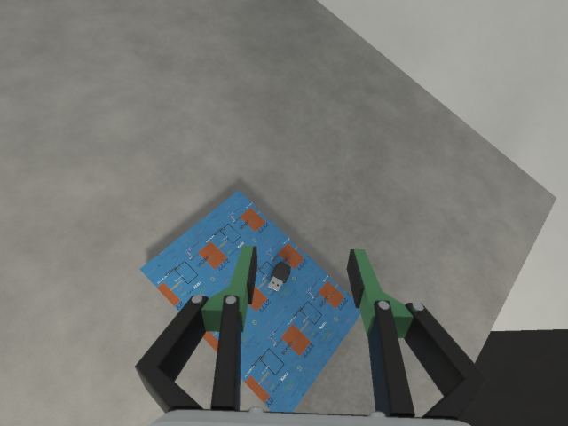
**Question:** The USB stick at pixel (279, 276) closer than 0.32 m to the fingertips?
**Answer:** Yes

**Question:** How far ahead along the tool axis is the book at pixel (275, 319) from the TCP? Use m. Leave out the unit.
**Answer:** 0.054

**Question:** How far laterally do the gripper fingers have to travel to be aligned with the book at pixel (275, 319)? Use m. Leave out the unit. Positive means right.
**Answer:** -0.021

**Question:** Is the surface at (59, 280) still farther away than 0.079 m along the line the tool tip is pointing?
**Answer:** No

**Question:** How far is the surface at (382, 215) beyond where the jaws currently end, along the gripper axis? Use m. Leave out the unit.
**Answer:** 0.190

